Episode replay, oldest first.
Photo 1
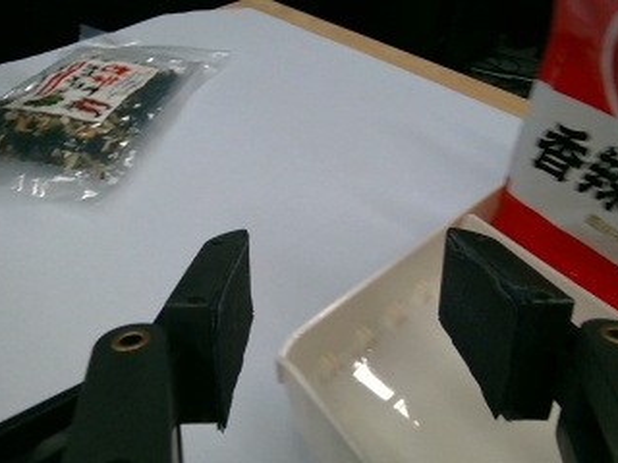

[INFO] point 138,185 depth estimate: 34.8cm
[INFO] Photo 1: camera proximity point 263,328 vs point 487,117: Point 263,328
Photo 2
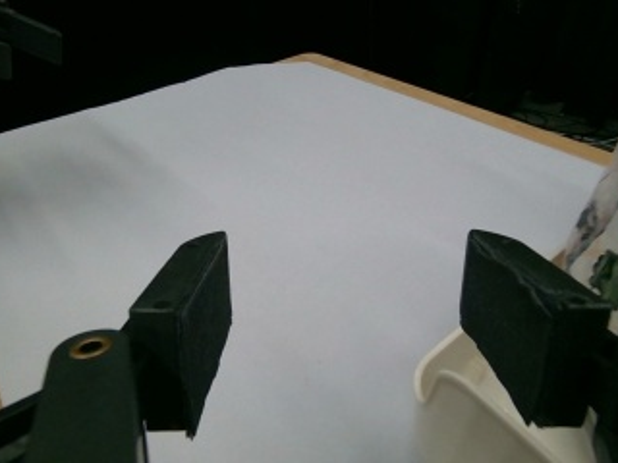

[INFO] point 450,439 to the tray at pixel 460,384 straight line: 3.9cm
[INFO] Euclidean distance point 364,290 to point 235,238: 11.6cm
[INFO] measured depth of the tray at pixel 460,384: 14.1cm
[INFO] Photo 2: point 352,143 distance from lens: 45.7cm
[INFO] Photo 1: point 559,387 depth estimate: 7.1cm
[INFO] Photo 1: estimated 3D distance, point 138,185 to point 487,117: 33.4cm
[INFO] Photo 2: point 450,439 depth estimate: 16.5cm
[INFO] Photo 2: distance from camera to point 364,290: 29.6cm
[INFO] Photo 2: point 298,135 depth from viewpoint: 47.5cm
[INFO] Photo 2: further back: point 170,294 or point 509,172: Point 509,172
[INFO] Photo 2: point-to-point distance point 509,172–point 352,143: 16.0cm
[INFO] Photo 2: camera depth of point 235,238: 34.3cm
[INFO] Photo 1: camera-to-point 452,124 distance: 40.6cm
